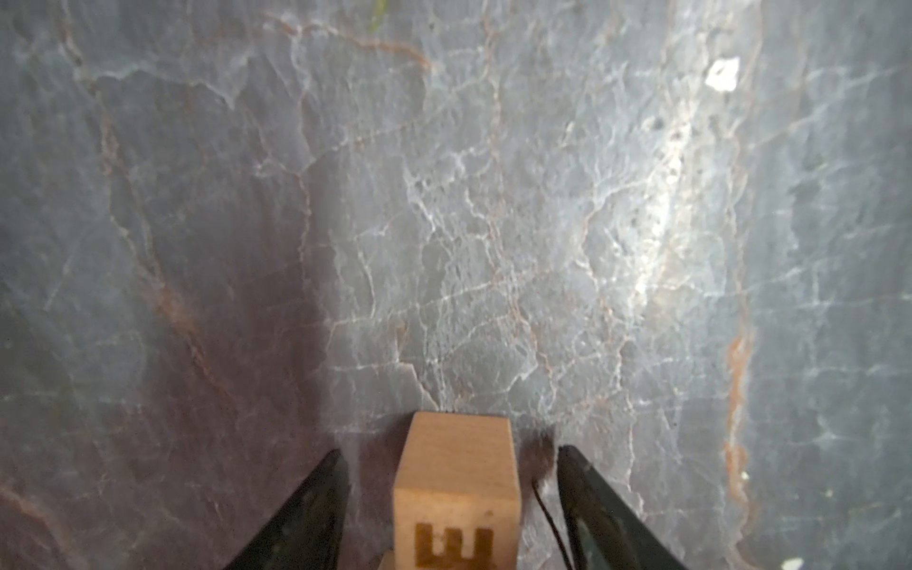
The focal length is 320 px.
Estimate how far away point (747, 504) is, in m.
0.10
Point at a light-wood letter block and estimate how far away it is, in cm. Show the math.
Location: (457, 503)
Edges: (393, 490), (519, 490)
Size in the image = 519 - 393 = 126 px
Actual size: about 2.9 cm
Distance = focal length * actual size / size in the image = 320 * 2.9 / 126 = 7.4 cm
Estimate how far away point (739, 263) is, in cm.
8.4
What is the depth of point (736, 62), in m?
0.07
